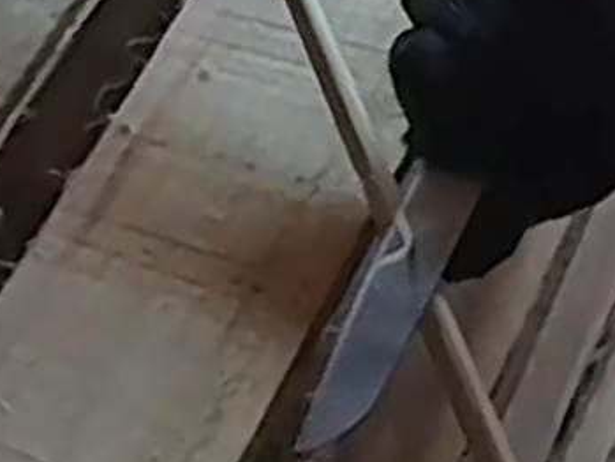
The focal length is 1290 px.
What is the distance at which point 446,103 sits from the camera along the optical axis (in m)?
0.318

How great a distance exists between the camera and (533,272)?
419mm

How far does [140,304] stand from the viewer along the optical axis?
1.165 feet

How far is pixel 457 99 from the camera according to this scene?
1.038ft

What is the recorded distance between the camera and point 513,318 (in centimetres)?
41.3

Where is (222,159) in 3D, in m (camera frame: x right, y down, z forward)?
(-0.023, -0.020, 0.376)

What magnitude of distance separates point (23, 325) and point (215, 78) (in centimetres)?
9.1

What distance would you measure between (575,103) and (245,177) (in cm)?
10.2

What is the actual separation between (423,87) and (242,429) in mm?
97

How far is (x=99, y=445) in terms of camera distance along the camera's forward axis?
0.337 meters

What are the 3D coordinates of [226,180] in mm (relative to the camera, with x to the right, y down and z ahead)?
(-22, -14, 371)

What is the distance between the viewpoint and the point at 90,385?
34.7 centimetres

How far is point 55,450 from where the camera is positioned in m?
0.340

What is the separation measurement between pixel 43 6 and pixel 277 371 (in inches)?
5.98

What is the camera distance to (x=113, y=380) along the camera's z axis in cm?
34.6

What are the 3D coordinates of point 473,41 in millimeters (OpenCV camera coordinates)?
(40, -45, 310)
